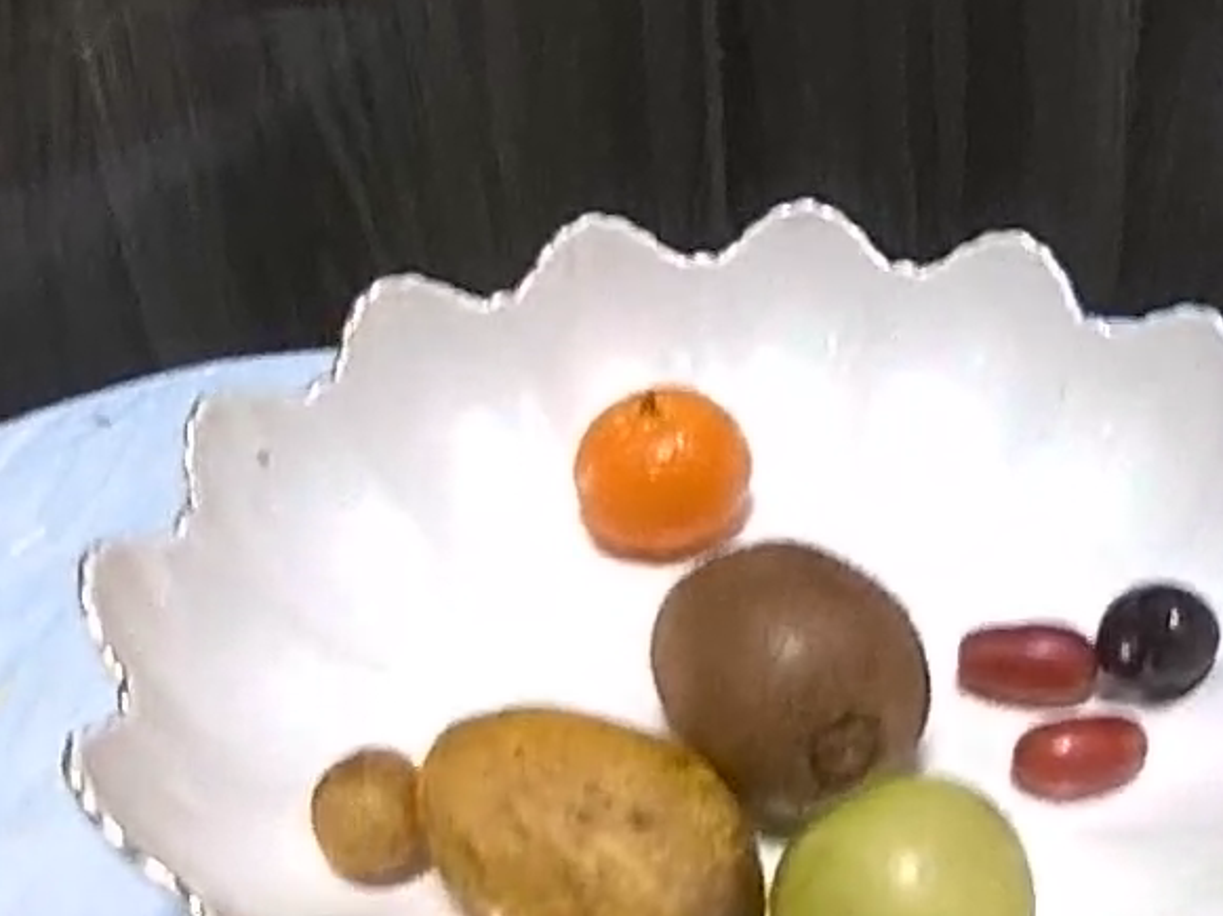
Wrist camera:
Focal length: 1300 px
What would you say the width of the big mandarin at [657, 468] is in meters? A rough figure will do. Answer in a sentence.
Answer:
I'd say 0.05 meters.
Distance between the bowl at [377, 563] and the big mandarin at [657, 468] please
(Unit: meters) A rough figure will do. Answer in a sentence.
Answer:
My estimate is 0.08 meters.
